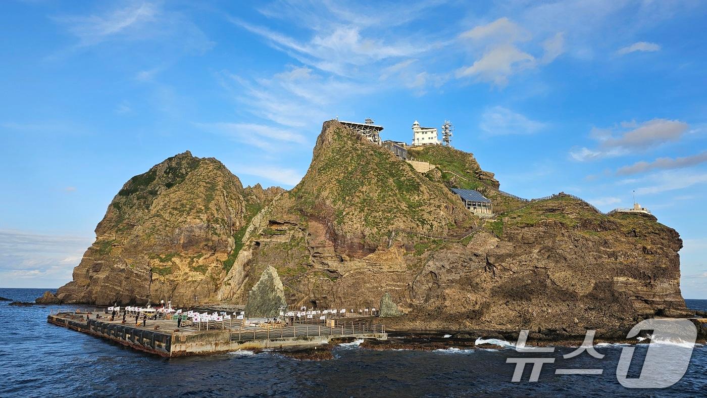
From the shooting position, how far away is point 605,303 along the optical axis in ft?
253

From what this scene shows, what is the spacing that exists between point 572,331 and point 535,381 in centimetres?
3223

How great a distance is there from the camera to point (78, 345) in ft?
207

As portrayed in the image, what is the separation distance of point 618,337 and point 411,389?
48461 mm

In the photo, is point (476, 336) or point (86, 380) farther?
point (476, 336)

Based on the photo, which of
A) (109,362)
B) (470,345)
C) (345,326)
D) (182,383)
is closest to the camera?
(182,383)

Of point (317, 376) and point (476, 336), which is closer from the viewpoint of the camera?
point (317, 376)

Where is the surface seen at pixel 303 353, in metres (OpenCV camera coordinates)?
(-6.38, 19.65, 52.91)

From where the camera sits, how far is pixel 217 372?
4369cm

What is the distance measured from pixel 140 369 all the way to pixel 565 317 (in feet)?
220

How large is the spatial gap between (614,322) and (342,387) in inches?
2348

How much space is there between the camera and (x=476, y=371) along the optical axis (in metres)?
45.7

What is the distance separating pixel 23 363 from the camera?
5062cm

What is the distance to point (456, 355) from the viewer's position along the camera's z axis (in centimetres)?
5319

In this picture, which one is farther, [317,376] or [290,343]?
[290,343]

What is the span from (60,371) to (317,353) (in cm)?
2860

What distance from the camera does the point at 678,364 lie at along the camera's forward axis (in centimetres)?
5378

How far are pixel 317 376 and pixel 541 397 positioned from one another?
70.4ft

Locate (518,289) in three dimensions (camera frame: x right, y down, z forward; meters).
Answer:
(31.10, 16.95, 78.38)

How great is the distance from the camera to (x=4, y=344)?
63594mm

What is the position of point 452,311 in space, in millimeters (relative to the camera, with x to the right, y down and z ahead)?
(18375, 20900, 77188)

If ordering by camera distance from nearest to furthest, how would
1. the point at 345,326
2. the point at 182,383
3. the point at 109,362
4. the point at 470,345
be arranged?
the point at 182,383 → the point at 109,362 → the point at 470,345 → the point at 345,326

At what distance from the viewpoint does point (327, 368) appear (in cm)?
4634
